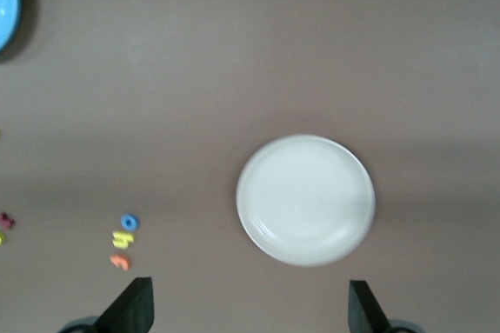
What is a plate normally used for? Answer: It is normally used for holding or serving food.
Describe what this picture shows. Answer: A round white plate sits on a plain greyish-brown surface, with a few small colorful pieces to the left, part of a blue object in a corner, and two dark gripper fingers at the bottom edge.
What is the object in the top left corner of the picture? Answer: Part of a round blue object
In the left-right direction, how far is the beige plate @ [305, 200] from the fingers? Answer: 5.9 centimeters to the right
